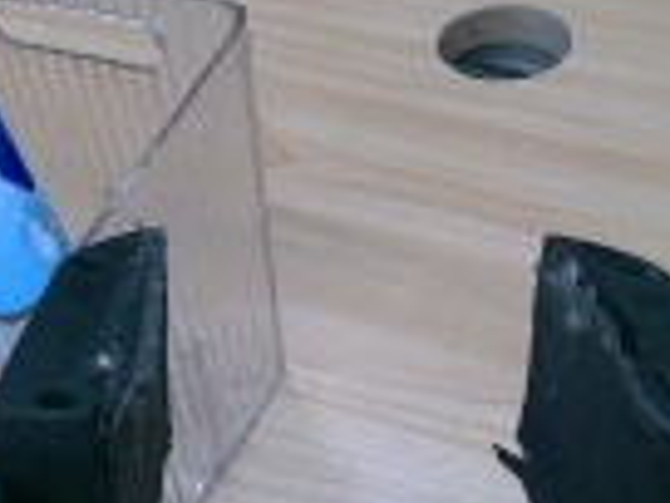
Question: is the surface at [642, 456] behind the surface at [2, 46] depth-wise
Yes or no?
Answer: no

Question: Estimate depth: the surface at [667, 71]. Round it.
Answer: 39 cm

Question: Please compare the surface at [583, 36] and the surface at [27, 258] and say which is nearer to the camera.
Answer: the surface at [27, 258]

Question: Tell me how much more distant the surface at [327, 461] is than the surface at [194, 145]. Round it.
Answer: 7 cm

